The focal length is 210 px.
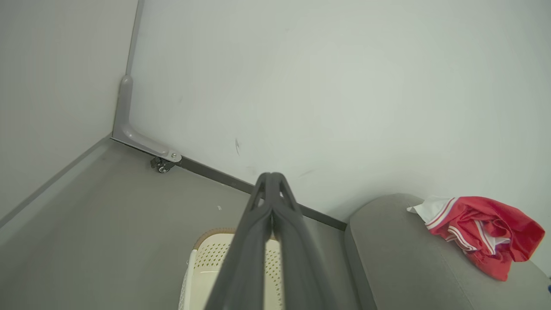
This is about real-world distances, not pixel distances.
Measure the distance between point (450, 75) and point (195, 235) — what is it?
79.3 cm

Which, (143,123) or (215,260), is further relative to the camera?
(143,123)

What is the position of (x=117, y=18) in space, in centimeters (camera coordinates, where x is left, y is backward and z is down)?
(30.0, -37.6, -24.6)

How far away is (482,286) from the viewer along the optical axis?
0.448m

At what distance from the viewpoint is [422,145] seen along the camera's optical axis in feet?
2.173

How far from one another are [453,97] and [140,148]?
0.898 m

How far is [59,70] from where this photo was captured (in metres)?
0.307

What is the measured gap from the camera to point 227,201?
2.266 feet

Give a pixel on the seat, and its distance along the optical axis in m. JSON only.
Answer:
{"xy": [400, 263], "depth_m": 0.563}

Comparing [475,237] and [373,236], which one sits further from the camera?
[373,236]

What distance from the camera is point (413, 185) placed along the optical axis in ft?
2.497

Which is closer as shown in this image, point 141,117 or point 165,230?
point 165,230

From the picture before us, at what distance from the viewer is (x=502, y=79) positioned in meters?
0.534

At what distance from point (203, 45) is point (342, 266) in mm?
811

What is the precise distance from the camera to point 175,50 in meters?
0.507

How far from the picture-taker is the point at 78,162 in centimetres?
47.1

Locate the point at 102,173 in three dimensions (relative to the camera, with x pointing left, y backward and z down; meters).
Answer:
(0.462, -0.543, 0.063)

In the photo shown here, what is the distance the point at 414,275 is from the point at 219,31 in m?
0.769
